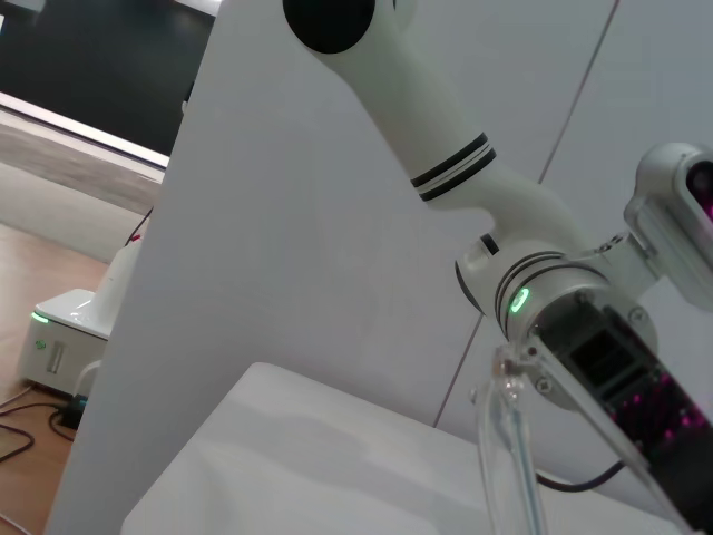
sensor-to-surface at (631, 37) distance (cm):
71
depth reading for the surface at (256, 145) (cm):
74
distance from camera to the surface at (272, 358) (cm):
78
